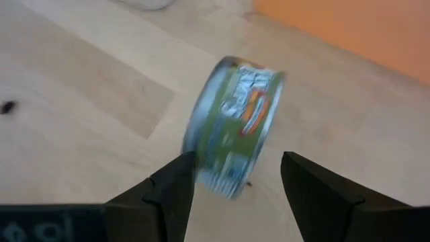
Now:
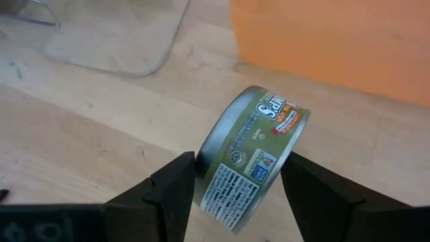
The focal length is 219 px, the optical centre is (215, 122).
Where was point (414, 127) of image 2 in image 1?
[411, 104]
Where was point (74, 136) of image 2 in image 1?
[79, 61]
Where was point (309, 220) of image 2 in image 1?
on the gripper
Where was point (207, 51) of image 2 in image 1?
out of view
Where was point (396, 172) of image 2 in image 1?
[380, 142]
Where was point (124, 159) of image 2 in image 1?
[125, 90]
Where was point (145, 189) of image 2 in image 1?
on the gripper
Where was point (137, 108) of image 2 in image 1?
[143, 43]
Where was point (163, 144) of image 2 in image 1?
[164, 81]
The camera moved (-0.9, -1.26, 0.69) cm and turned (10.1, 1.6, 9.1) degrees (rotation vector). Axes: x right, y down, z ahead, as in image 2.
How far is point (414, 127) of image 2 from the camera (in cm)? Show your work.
In image 1: (411, 104)
Lens distortion: small
With the camera's turn undone = (411, 104) rotated by (-10.1, -1.6, -9.1) degrees = (396, 113)
Parallax in x = 396 - 414 = -18 px
Pixels from centre = 396 - 215 = 181 px
Depth = (focal length * move right - pixels from centre * move ahead) / parallax = (219 * (-0.9) - 181 * 0.69) / (-18) = (-197.1 - 124.89) / (-18) = -321.99 / (-18) = 17.9 cm
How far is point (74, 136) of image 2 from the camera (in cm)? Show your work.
In image 1: (79, 61)
Lens distortion: small
With the camera's turn undone = (79, 61) rotated by (-10.1, -1.6, -9.1) degrees = (69, 122)
Parallax in y = 122 - 136 = -14 px
Pixels from centre = 122 - 122 = 0 px
Depth = (focal length * move down - pixels from centre * move ahead) / parallax = (219 * (-1.26) - 0 * 0.69) / (-14) = (-275.94 - 0) / (-14) = -275.94 / (-14) = 19.7 cm
